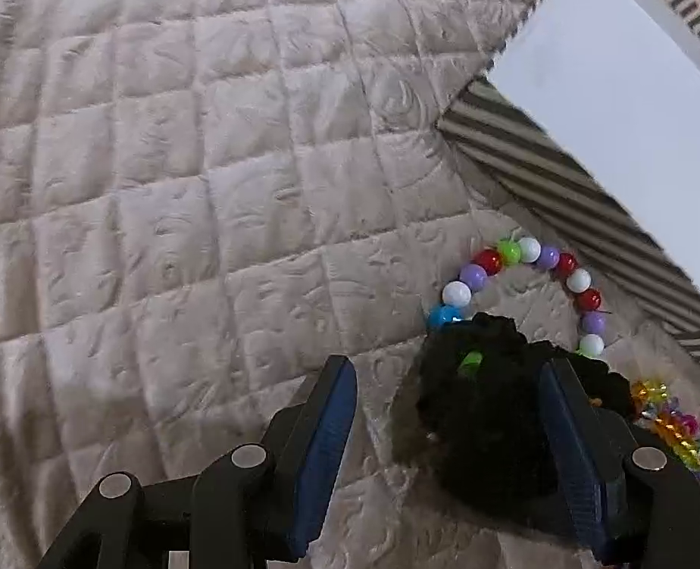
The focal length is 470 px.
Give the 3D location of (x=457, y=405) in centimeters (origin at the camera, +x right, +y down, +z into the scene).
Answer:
(2.9, 3.4, 12.3)

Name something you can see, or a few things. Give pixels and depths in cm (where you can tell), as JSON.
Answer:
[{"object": "beaded bracelet", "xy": [527, 279]}, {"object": "quilted bed", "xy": [148, 104], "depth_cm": 14.3}, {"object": "striped box", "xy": [572, 195], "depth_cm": 15.0}, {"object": "black scrunchie", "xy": [490, 408], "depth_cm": 11.9}]

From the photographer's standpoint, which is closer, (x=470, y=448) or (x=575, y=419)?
(x=575, y=419)

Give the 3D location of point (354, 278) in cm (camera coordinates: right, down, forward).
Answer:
(0.2, -0.2, 14.9)

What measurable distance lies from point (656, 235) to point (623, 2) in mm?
177

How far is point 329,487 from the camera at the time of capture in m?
0.091

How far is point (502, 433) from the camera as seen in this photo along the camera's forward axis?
11.7cm

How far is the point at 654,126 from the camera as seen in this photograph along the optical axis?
0.687 feet

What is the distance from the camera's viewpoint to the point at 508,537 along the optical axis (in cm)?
14.0

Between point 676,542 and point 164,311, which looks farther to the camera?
point 164,311

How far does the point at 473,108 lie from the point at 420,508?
0.133 m

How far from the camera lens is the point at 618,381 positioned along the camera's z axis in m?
0.130

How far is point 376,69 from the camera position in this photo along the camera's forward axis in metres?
0.171

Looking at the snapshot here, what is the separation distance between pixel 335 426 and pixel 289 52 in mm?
135

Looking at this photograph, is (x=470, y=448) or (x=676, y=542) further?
(x=470, y=448)

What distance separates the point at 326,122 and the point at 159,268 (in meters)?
0.076

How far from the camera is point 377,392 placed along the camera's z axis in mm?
142

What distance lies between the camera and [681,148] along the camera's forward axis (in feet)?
0.703
